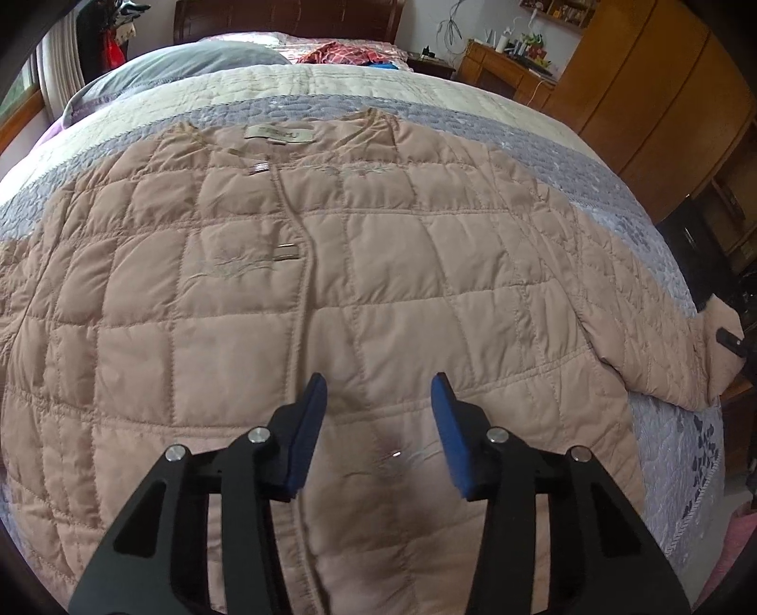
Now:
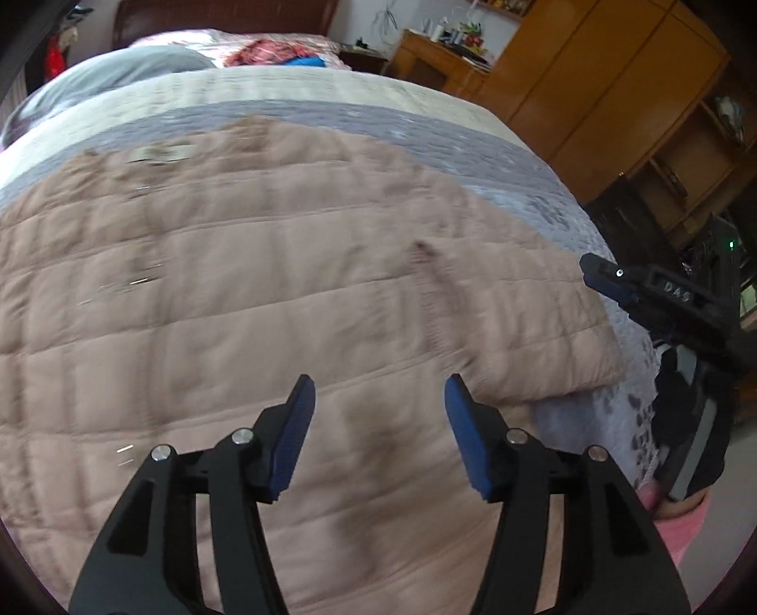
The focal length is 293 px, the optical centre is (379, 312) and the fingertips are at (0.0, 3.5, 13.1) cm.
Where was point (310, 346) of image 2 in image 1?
[474, 344]
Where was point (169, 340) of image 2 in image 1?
[317, 327]
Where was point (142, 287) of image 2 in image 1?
[279, 266]
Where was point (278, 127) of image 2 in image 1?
[402, 124]
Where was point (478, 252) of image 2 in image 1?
[593, 267]
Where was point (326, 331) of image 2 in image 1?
[487, 330]
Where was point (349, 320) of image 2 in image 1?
[505, 321]
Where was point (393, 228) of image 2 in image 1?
[527, 236]
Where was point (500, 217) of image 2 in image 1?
[603, 234]
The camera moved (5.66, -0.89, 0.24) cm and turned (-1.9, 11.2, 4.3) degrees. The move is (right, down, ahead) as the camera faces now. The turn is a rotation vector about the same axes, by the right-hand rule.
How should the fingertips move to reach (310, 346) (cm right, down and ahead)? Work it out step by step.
Match in image 1: (474, 344)
Lens distortion: small
With the camera's turn undone = (474, 344) rotated by (1.9, -11.2, -4.3) degrees = (415, 328)
Shift in x = 415 - 310 = 105 px
Pixels from centre = 415 - 379 = 36 px
Depth = (focal length * move right - pixels from centre * move ahead) / shift = (293 * 5.66 - 36 * 0.24) / 105 = (1658.38 - 8.64) / 105 = 1649.74 / 105 = 15.7 cm
Right of the camera = (x - centre x) * depth / focal length = (310 - 379) * 15.7 / 293 = -3.7 cm
Down from the camera = (y - centre y) * depth / focal length = (346 - 312) * 15.7 / 293 = 1.8 cm
Offset = (right, down, depth) - fingertips = (-3.7, 1.8, 15.7) - (0.0, 3.5, 13.1) = (-3.7, -1.7, 2.6) cm
Between the fingers? no
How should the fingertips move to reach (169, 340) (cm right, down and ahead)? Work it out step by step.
Match in image 1: (317, 327)
Lens distortion: too large to triangulate
Depth ≈ 12.5 cm
Right of the camera ≈ -11.1 cm
Down from the camera ≈ 1.5 cm
Offset = (right, down, depth) - fingertips = (-11.1, 1.5, 12.5) - (0.0, 3.5, 13.1) = (-11.1, -2.0, -0.6) cm
Between the fingers? no
